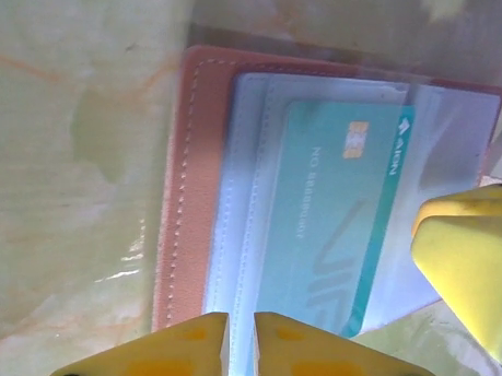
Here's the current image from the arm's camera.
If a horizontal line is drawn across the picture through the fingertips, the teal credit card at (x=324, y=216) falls above it.
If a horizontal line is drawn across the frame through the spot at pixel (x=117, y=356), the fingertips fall above it.
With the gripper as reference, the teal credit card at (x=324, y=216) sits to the right.
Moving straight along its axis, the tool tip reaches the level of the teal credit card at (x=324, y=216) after 3.7 cm.
